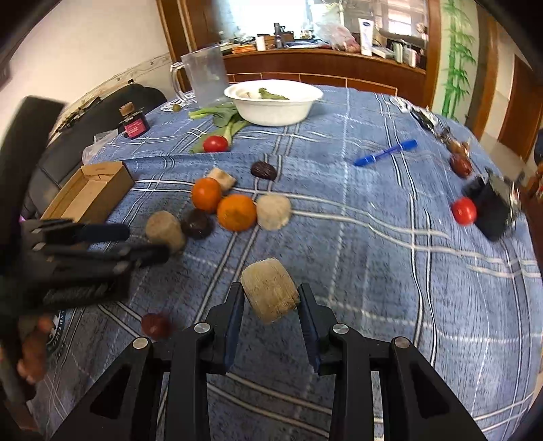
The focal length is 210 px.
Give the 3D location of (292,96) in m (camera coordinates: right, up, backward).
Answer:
(0.040, 0.235, -0.299)

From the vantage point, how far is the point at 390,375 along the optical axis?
0.174 ft

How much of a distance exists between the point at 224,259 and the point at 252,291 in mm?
64

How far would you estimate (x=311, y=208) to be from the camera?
0.597 ft

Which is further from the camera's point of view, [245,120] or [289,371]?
[245,120]

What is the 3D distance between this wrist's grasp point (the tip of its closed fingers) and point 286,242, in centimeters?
5.0

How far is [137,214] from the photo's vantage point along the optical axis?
0.21 m

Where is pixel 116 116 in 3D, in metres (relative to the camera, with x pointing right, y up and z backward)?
(-0.905, 0.699, -0.847)

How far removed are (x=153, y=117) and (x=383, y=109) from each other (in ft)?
1.83

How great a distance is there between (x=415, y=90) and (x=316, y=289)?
842 mm

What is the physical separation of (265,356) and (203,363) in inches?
2.66

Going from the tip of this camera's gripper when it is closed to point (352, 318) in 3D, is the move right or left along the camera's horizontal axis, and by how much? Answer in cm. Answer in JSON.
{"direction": "right", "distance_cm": 5.5}

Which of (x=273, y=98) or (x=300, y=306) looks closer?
(x=300, y=306)

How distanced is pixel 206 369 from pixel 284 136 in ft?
0.91

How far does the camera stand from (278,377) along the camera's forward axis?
0.11 m

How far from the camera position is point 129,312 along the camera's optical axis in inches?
5.61

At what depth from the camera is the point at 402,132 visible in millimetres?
258

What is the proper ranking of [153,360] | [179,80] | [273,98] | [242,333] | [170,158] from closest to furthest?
1. [153,360]
2. [242,333]
3. [170,158]
4. [273,98]
5. [179,80]

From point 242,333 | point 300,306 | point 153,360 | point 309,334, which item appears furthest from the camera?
point 242,333

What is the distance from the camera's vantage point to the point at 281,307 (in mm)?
101

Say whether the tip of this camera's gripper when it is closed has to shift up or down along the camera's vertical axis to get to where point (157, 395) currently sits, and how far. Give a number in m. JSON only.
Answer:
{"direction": "down", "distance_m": 0.022}

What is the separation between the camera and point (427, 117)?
0.927 feet

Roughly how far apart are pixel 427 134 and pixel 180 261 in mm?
410

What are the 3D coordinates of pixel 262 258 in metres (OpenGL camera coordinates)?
(-0.005, -0.019, -0.162)

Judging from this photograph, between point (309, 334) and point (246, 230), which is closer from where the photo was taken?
point (309, 334)

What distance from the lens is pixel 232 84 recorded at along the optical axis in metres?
0.88

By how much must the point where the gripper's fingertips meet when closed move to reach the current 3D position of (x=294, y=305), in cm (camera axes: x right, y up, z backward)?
(1.2, 0.0, 2.7)
